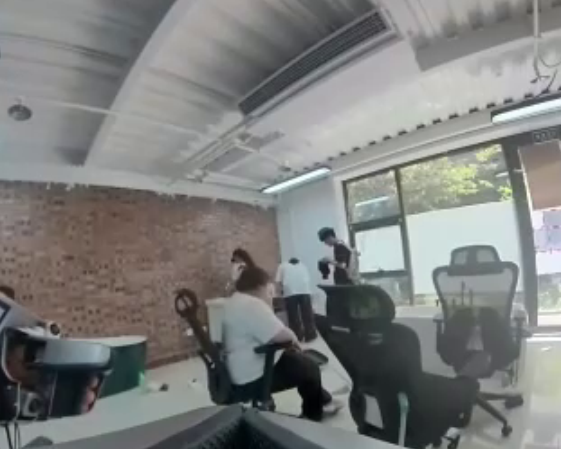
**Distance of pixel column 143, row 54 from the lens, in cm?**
Around 222.2 centimetres

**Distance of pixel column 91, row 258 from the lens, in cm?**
Around 377.9 centimetres

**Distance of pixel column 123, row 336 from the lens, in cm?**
Around 386.3 centimetres

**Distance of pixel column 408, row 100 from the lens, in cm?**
Around 413.2 centimetres

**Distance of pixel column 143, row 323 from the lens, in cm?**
Around 418.0 centimetres

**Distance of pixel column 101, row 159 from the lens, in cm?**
Around 412.1 centimetres

